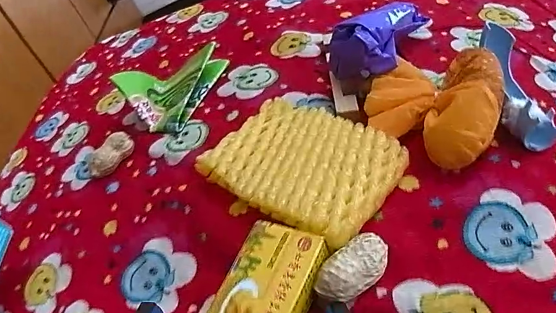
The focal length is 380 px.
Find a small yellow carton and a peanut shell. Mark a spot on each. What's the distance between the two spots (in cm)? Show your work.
Small yellow carton: pixel (268, 291), depth ≈ 11.8 cm
Peanut shell: pixel (351, 266), depth ≈ 11.9 cm
Gap in the image plane ≈ 2.8 cm
Depth gap = 11.9 - 11.8 = 0.1 cm
Straight-line distance = sqrt(gap in the image plane^2 + depth gap^2) = sqrt(2.8^2 + 0.1^2) = 2.8 cm
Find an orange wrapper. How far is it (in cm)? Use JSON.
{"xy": [447, 111], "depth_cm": 12.9}
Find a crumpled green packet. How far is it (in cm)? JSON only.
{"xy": [175, 93], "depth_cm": 23.9}
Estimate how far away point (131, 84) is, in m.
0.23
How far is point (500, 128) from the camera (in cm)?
13.9
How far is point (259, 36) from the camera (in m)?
0.26
